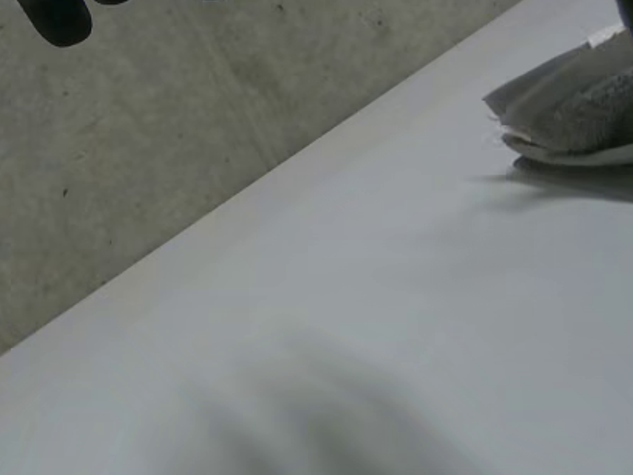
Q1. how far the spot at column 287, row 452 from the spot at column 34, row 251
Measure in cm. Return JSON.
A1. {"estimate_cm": 42.3}

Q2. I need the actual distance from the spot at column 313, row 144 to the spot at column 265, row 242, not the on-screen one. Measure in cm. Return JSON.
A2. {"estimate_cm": 23.6}

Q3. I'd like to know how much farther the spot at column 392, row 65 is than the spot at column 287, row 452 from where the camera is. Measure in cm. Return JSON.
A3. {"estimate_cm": 49.1}

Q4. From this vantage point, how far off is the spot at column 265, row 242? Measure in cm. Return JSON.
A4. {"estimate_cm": 50.0}

